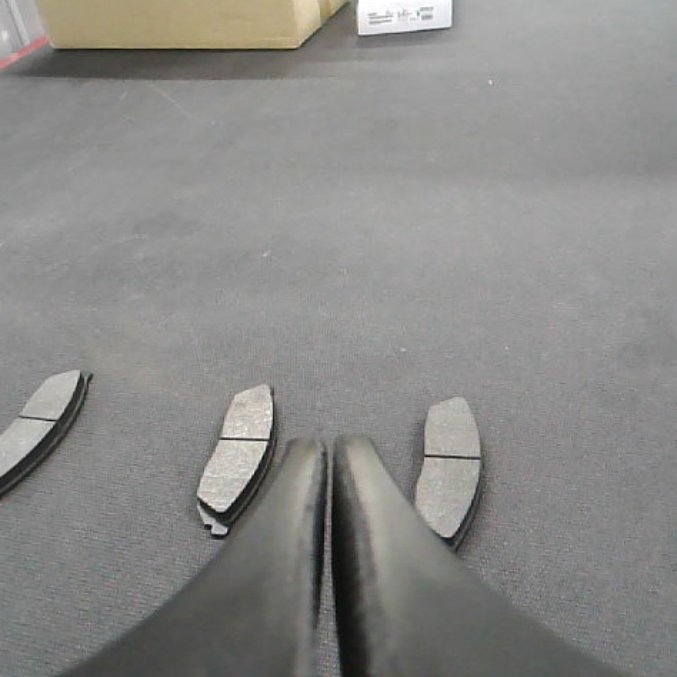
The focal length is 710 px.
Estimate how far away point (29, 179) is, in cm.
81.0
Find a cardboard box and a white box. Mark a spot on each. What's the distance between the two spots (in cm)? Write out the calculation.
Cardboard box: at (79, 19), depth ≈ 114.1 cm
White box: at (387, 19), depth ≈ 104.5 cm
Difference in the image plane ≈ 48.7 cm
Depth difference = 114.1 - 104.5 = 9.6 cm
Straight-line distance = √(difference in the image plane² + depth difference²) = √(48.7² + 9.6²) = 49.6 cm
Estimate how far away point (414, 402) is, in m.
0.46
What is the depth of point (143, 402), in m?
0.50
